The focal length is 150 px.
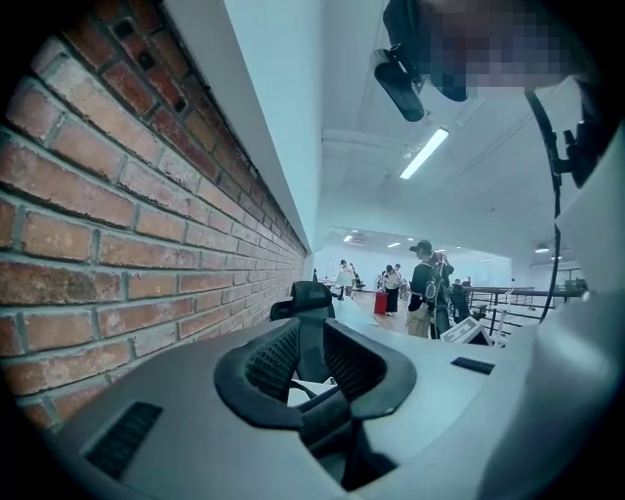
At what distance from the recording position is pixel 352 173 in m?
2.667

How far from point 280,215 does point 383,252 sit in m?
4.262

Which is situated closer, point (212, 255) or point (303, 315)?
point (212, 255)

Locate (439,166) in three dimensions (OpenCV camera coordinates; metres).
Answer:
(2.365, -1.517, 2.030)

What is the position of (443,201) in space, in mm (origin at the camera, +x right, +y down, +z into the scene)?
(3290, -1162, 2898)

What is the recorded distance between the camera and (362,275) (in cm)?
447.8

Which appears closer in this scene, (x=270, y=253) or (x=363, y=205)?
(x=270, y=253)

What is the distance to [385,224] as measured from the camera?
3031 mm

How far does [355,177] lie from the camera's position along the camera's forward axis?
2777mm

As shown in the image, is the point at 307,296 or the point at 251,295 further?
the point at 307,296

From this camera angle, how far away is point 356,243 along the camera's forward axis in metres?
4.534

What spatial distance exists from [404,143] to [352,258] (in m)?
3.487

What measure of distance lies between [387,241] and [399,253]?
597mm

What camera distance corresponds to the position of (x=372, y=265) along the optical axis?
4.455 m

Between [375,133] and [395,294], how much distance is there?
3670 millimetres

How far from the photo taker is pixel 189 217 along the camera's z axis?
0.909ft

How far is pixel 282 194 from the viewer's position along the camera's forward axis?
66.1cm

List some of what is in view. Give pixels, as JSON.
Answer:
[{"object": "hall", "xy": [425, 288]}]
